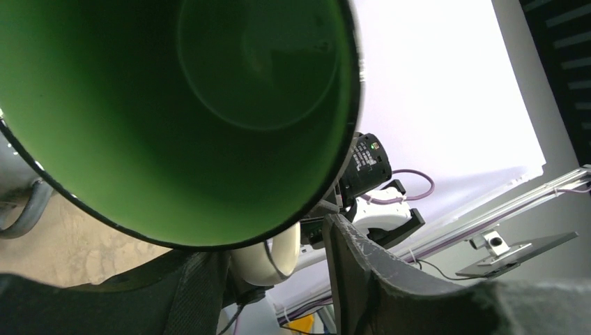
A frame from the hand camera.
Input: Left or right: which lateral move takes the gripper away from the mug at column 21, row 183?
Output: right
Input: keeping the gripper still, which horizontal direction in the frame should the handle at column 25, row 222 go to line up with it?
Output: right
